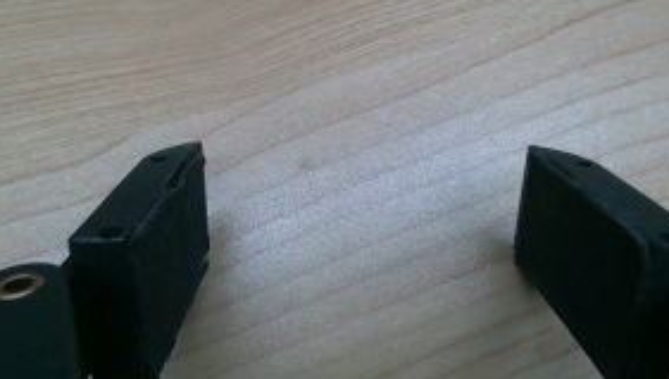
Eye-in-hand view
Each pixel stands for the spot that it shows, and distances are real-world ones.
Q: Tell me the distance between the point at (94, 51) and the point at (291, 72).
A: 5.2 cm.
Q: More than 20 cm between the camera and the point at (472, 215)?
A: Nope.
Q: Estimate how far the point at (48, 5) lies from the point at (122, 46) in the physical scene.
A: 2.7 cm.
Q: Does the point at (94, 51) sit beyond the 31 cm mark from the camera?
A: Nope.
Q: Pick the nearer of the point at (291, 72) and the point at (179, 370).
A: The point at (179, 370).
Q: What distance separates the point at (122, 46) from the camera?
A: 13.0 cm.
